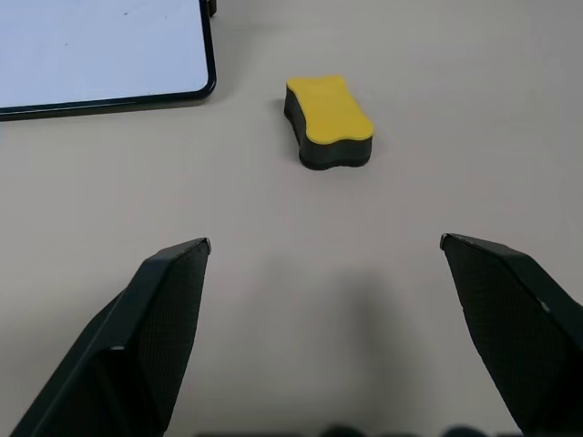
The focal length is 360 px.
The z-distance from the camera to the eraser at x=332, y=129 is one hundred seventy-nine millimetres.
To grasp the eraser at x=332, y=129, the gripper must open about forty-four millimetres.
